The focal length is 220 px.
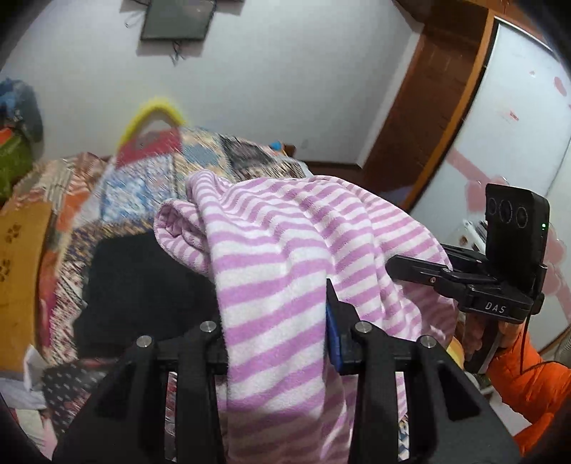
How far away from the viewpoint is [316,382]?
0.068 metres

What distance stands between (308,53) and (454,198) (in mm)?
1445

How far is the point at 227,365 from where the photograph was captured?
2.43 inches

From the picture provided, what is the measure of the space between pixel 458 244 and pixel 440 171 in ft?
1.844

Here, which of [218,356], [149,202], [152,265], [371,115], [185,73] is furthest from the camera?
[371,115]

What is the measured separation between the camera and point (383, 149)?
2.090m

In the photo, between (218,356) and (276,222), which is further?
(276,222)

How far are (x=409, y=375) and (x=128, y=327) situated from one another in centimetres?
31.6

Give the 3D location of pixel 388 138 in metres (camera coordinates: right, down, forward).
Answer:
(1.088, -0.982, 2.023)

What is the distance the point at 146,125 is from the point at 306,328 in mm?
1541

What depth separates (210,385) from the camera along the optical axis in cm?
5.1

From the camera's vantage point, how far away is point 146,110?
3.346 ft

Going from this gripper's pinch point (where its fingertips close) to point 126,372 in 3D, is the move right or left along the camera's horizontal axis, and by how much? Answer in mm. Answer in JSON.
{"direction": "left", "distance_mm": 53}

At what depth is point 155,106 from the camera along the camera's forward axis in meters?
1.041

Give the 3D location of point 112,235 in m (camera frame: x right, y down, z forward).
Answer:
(-0.385, 0.010, 0.378)

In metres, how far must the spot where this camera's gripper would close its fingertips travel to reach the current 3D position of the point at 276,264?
0.046

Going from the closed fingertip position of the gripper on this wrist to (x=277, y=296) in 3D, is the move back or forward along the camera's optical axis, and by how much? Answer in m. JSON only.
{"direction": "back", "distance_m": 0.049}

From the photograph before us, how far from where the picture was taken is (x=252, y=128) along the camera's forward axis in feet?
5.136

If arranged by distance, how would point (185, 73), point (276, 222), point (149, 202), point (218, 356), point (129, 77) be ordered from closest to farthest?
point (218, 356) < point (276, 222) < point (149, 202) < point (129, 77) < point (185, 73)

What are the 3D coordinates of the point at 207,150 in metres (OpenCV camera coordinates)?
(-0.251, -0.254, 0.636)

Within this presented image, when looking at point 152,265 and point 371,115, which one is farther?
point 371,115

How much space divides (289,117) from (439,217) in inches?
54.04

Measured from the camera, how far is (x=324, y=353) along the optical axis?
0.076m

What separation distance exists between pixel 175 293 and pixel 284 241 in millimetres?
277

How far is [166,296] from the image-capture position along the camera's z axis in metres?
0.289

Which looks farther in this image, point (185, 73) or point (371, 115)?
point (371, 115)

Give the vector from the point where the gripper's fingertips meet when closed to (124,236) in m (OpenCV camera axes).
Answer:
(-0.336, -0.022, 0.238)
